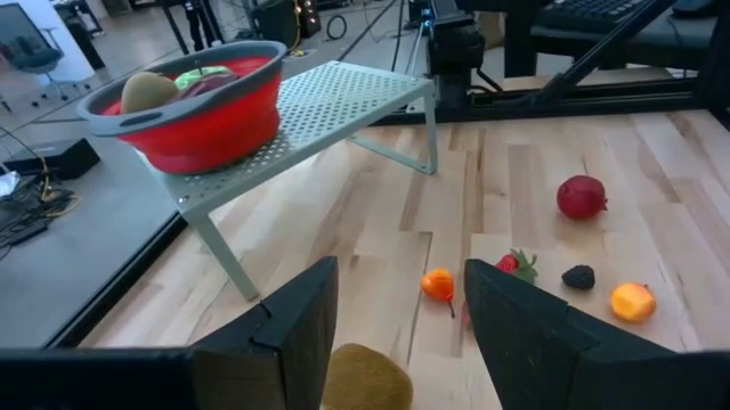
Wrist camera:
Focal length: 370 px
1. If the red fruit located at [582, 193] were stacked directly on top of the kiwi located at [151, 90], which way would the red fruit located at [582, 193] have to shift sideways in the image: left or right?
left
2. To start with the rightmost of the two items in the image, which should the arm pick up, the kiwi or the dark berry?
the dark berry
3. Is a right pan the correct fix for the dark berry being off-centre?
yes
